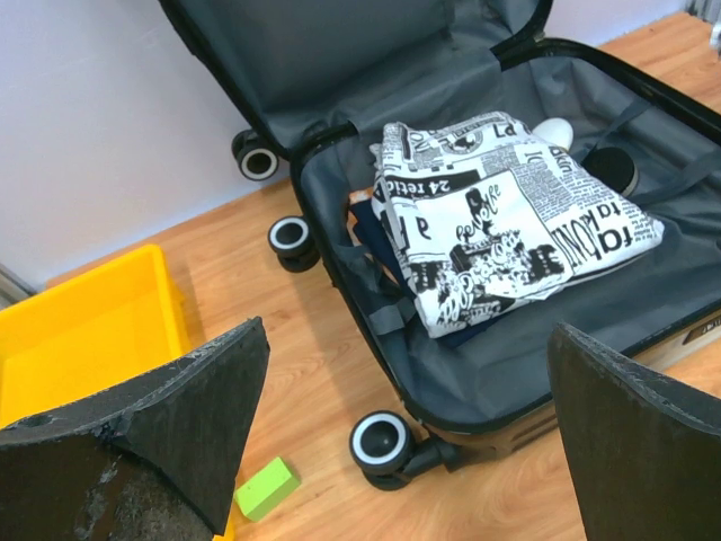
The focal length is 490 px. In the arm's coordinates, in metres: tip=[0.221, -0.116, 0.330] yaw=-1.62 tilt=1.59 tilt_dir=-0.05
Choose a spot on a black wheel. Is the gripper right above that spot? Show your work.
Black wheel: at (386, 484)
Going straight down, the gripper lands: below the picture
Error right in the picture ≈ -0.072 m
Error up in the picture ≈ 0.047 m
Picture right, in the arm's axes = (cos(yaw), sin(yaw)) = (cos(-1.62), sin(-1.62)) = (-0.049, -0.999)
Picture up, in the arm's axes = (-sin(yaw), cos(yaw)) = (0.999, -0.049)
Move = error right × picture right + error up × picture up = -0.072 × (-0.049, -0.999) + 0.047 × (0.999, -0.049) = (0.050, 0.070) m
Target = tip + move = (0.221, -0.116) + (0.050, 0.070) = (0.271, -0.046) m
Length of the move = √(0.050² + 0.070²) = 0.086 m
Lined up (within 0.02 m)? 0.086 ≥ 0.02, so no
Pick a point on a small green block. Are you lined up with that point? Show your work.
Small green block: at (270, 485)
Going straight down, the gripper lands: below the picture
Error right in the picture ≈ -0.175 m
Error up in the picture ≈ 0.049 m
Picture right, in the arm's axes = (cos(yaw), sin(yaw)) = (cos(-1.62), sin(-1.62)) = (-0.049, -0.999)
Picture up, in the arm's axes = (-sin(yaw), cos(yaw)) = (0.999, -0.049)
Move = error right × picture right + error up × picture up = -0.175 × (-0.049, -0.999) + 0.049 × (0.999, -0.049) = (0.058, 0.172) m
Target = tip + move = (0.221, -0.116) + (0.058, 0.172) = (0.279, 0.056) m
Length of the move = √(0.058² + 0.172²) = 0.182 m
Lined up (within 0.02 m)? 0.182 ≥ 0.02, so no
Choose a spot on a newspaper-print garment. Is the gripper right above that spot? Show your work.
Newspaper-print garment: at (509, 228)
Going straight down, the gripper lands: below the picture
Error right in the picture ≈ 0.059 m
Error up in the picture ≈ 0.252 m
Picture right, in the arm's axes = (cos(yaw), sin(yaw)) = (cos(-1.62), sin(-1.62)) = (-0.049, -0.999)
Picture up, in the arm's axes = (-sin(yaw), cos(yaw)) = (0.999, -0.049)
Move = error right × picture right + error up × picture up = 0.059 × (-0.049, -0.999) + 0.252 × (0.999, -0.049) = (0.249, -0.071) m
Target = tip + move = (0.221, -0.116) + (0.249, -0.071) = (0.470, -0.187) m
Length of the move = √(0.249² + (-0.071)²) = 0.259 m
Lined up (within 0.02 m)? 0.259 ≥ 0.02, so no
